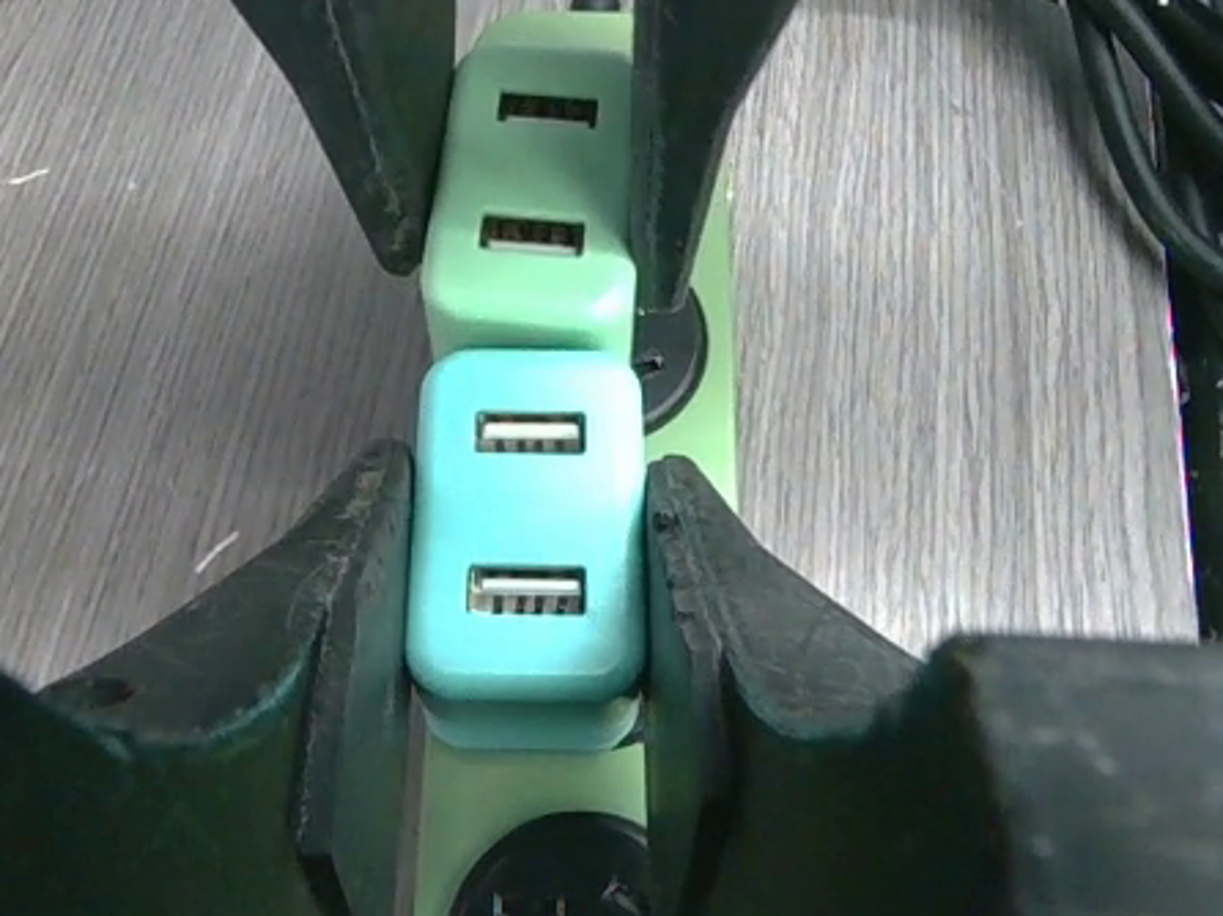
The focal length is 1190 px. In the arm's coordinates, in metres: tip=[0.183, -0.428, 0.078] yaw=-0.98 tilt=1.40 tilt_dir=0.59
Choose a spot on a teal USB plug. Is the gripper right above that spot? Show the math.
Teal USB plug: at (530, 464)
Where the gripper would land: (522, 476)
Gap right in the picture ~ 0.001 m
Gap up in the picture ~ -0.007 m
Picture right, in the arm's axes = (cos(yaw), sin(yaw)) = (cos(-0.98), sin(-0.98)) = (0.557, -0.830)
Picture up, in the arm's axes = (-sin(yaw), cos(yaw)) = (0.830, 0.557)
Move = gap right * picture right + gap up * picture up = 0.001 * (0.557, -0.830) + (-0.007) * (0.830, 0.557) = (-0.005, -0.005) m
Target = tip + move = (0.183, -0.428) + (-0.005, -0.005) = (0.178, -0.433) m
Length of the move = sqrt((-0.005)**2 + (-0.005)**2) = 0.007 m
Lined up (within 0.02 m)? 0.007 < 0.02, so yes
